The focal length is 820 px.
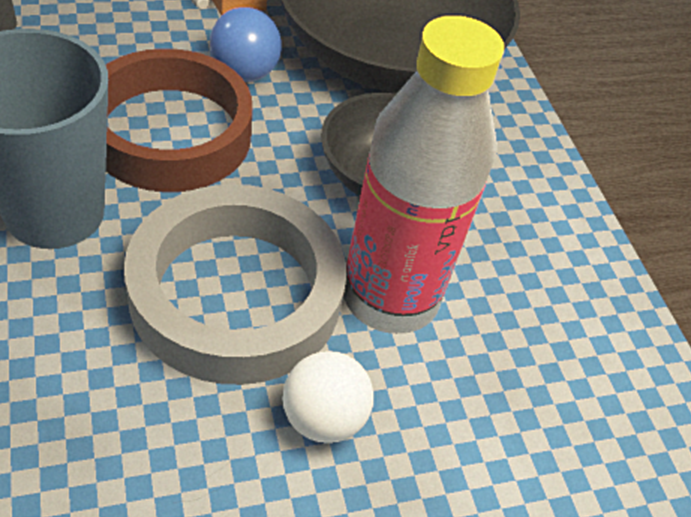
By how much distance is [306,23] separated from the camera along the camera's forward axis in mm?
532

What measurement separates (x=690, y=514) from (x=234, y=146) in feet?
0.950

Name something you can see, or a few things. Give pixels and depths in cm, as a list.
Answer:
- cup (38, 162): 35.7 cm
- ball (246, 42): 48.0 cm
- bottle (424, 179): 32.5 cm

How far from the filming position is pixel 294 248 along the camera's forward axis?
0.423 metres

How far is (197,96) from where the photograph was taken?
0.499 metres

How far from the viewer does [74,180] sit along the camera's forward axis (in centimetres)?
37.8

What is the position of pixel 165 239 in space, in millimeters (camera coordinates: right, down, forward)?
(-87, -9, 398)

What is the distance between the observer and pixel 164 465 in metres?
0.348

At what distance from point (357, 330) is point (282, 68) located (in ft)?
0.663

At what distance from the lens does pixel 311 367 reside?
0.345 m

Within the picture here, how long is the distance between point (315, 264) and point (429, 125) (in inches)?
4.39

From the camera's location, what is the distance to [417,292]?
1.251ft

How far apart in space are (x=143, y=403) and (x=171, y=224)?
9.0 centimetres

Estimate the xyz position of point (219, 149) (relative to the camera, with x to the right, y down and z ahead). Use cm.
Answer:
(-6.7, -5.8, 43.9)

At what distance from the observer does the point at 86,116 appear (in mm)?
354
